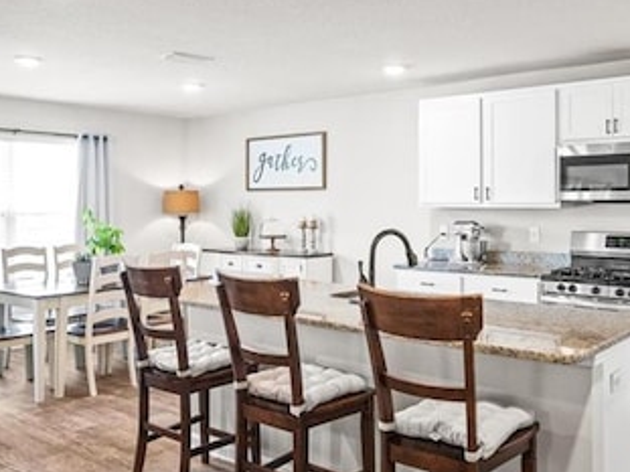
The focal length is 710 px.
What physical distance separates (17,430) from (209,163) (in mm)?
4247

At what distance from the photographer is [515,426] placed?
7.99 ft

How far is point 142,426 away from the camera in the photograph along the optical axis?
3434 millimetres

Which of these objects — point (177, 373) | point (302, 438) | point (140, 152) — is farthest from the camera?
point (140, 152)

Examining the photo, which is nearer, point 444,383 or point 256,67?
point 444,383

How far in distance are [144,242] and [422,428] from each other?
6.01 meters

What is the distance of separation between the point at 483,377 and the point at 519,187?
272 centimetres

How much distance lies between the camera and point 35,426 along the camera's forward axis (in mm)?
4447

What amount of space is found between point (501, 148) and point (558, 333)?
111 inches

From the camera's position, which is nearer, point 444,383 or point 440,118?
point 444,383

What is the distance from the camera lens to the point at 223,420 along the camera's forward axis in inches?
151

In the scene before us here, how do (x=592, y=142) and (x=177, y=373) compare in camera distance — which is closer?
(x=177, y=373)

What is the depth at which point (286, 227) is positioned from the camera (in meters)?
7.23

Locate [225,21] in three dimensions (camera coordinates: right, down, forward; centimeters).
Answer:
(-50, -121, 391)

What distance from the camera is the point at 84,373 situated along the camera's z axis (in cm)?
576

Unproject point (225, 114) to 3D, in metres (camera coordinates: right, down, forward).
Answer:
(-1.00, -1.37, 7.85)

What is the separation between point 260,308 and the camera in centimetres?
268

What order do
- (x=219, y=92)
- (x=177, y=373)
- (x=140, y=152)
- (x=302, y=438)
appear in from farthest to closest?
1. (x=140, y=152)
2. (x=219, y=92)
3. (x=177, y=373)
4. (x=302, y=438)

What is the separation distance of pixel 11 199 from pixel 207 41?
3.41 metres

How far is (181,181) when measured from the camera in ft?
27.2

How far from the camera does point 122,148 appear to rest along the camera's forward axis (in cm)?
767

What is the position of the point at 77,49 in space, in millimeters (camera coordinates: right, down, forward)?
(-1575, -1244, 4645)

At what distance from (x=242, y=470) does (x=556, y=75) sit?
3837mm
